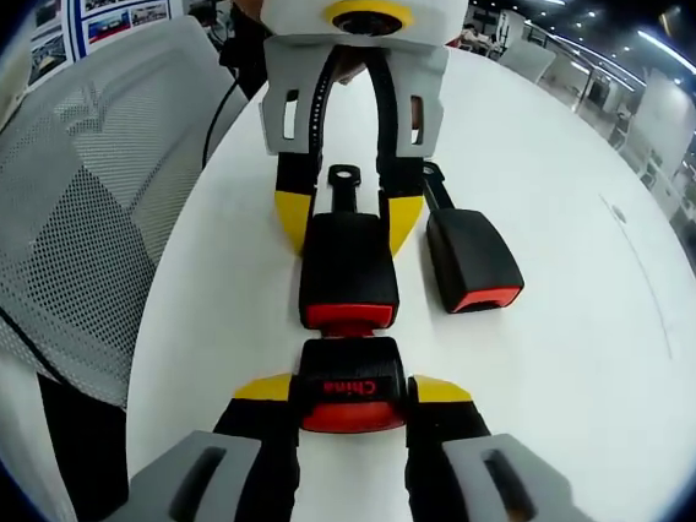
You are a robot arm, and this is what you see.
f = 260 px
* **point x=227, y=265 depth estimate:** 16 centimetres
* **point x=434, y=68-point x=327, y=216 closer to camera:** point x=434, y=68
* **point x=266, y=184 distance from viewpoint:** 20 centimetres
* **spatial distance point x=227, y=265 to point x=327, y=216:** 7 centimetres
